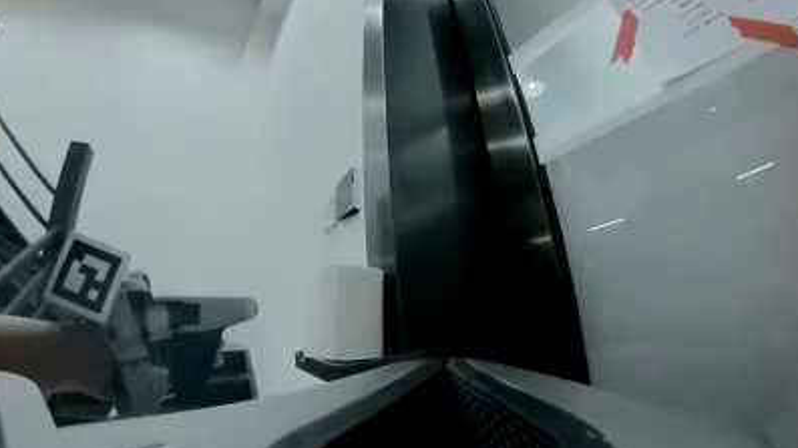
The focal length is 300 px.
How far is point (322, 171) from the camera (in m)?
0.76
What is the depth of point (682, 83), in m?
0.32
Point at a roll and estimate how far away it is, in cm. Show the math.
Pixel: (348, 310)
Endpoints: (310, 313), (382, 313)
Apparent span = 382 - 310 = 72 px
Physical span ≈ 7.9 cm
Depth = focal length · physical span / apparent span = 300 · 7.9 / 72 = 32.9 cm
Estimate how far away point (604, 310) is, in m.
0.38
